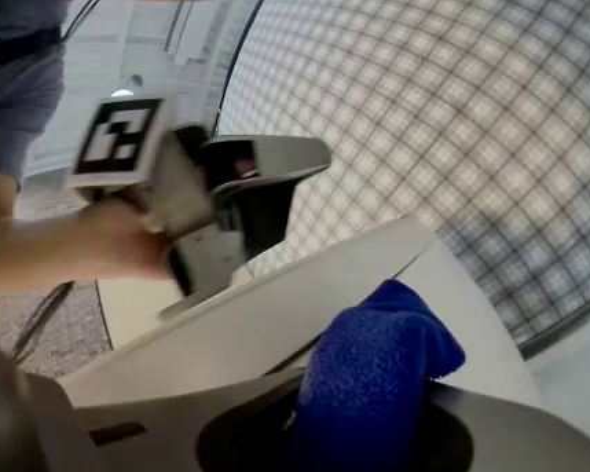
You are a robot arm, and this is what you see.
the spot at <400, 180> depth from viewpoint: 50.7 cm
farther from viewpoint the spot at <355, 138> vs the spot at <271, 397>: The spot at <355, 138>
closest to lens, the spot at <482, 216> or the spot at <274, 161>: The spot at <274, 161>
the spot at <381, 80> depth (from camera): 49.8 cm
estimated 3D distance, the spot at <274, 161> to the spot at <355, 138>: 53.3 cm
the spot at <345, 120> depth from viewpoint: 60.6 cm
